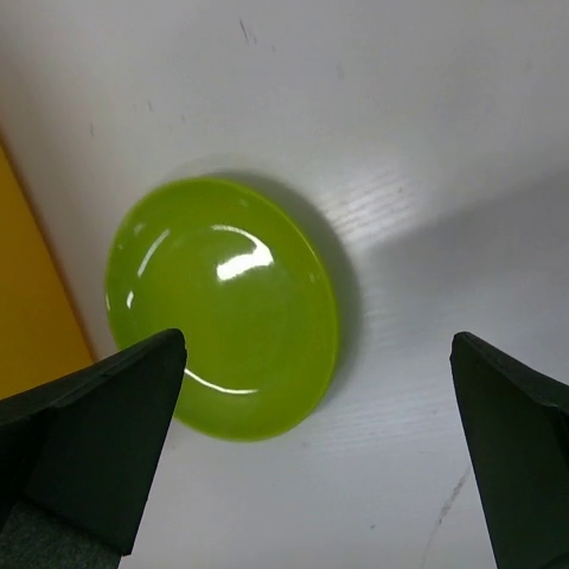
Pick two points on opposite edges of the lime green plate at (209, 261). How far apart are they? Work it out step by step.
True size ~ 14.9 cm
Opposite edges: (140, 202), (310, 411)
Size in the image = sqrt((310 - 140)**2 + (411 - 202)**2) = 269 px
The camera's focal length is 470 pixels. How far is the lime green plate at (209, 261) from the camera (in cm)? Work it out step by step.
Depth = focal length * true size / size in the image = 470 * 14.9 / 269 = 26.0 cm
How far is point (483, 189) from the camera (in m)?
0.210
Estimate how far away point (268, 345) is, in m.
0.260
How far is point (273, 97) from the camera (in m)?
0.235
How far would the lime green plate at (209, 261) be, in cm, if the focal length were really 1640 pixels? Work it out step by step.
Depth = focal length * true size / size in the image = 1640 * 14.9 / 269 = 90.8 cm
